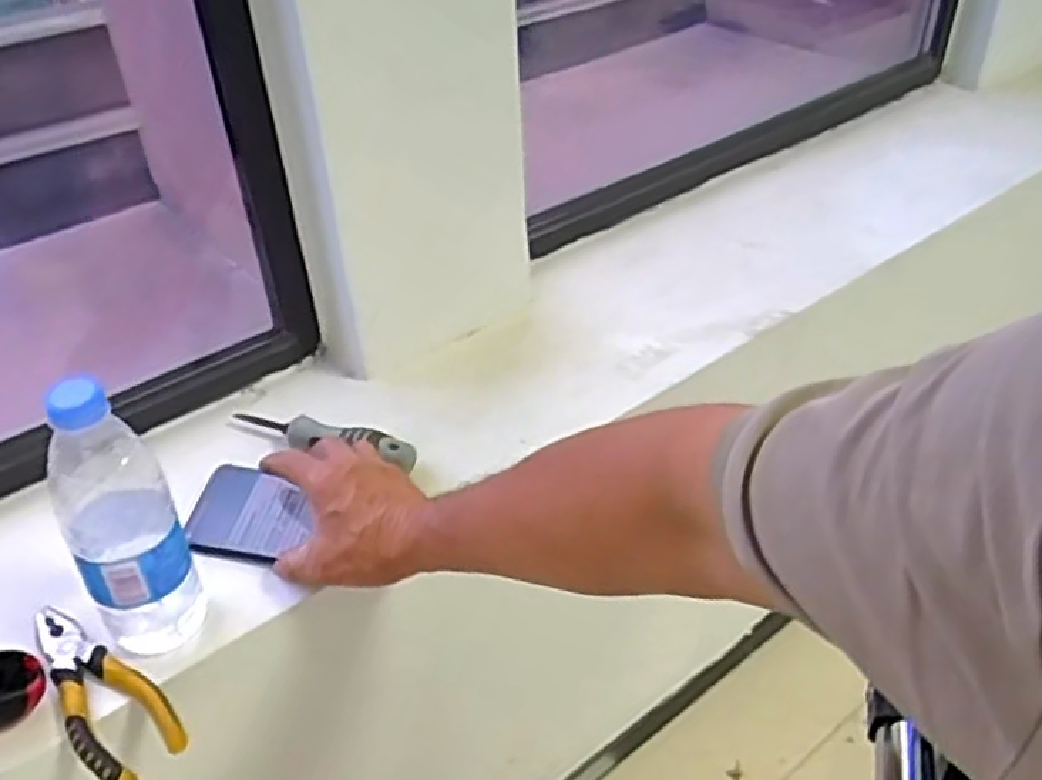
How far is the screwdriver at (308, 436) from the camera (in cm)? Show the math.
Edge pixels: (232, 416), (416, 456)
Real span across the line of sight ≈ 15.8 cm
Apparent span = √((416 - 232)² + (456 - 416)²) = 188 px
Focal length ≈ 910 px
Distance from the camera = focal length × real span / apparent span = 910 × 15.8 / 188 = 76.5 cm
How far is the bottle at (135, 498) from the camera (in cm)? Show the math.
Edge pixels: (70, 377), (164, 654)
Real span across the line of sight ≈ 18.4 cm
Apparent span = √((164 - 70)² + (654 - 377)²) = 293 px
Distance from the camera = focal length × real span / apparent span = 910 × 18.4 / 293 = 57.1 cm
